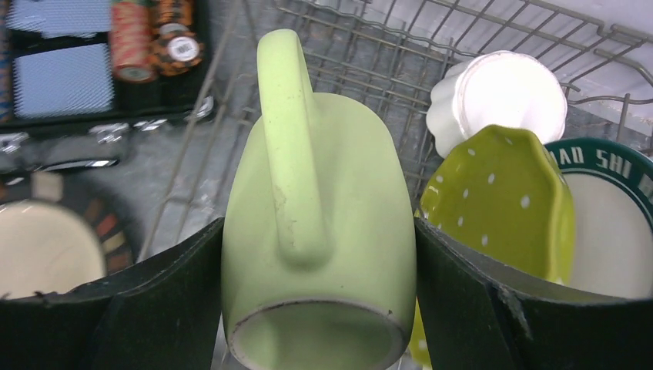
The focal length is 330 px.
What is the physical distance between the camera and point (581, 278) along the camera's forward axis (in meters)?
0.231

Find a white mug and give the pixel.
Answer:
(500, 95)

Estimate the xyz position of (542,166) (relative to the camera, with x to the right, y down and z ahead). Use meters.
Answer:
(0.130, -0.012, 0.198)

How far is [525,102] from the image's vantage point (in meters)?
0.330

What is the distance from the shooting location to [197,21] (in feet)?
1.132

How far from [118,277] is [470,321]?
0.292 feet

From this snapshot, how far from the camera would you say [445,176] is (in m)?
0.329

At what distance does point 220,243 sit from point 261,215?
2.8 cm

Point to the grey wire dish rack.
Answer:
(369, 69)

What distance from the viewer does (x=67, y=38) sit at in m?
0.342

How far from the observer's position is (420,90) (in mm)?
385

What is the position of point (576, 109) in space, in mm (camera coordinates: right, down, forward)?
(301, -92, 394)

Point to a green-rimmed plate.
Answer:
[607, 223]

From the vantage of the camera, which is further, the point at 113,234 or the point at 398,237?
the point at 113,234

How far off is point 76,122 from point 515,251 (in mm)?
393

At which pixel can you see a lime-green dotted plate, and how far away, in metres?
(500, 193), 0.246 metres

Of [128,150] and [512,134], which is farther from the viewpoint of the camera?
[128,150]

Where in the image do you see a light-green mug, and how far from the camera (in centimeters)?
[319, 193], 9.5 centimeters

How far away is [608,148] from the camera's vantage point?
0.763 feet

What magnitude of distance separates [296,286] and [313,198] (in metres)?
0.024

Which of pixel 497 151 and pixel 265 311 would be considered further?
pixel 497 151

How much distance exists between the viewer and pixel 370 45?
1.274ft
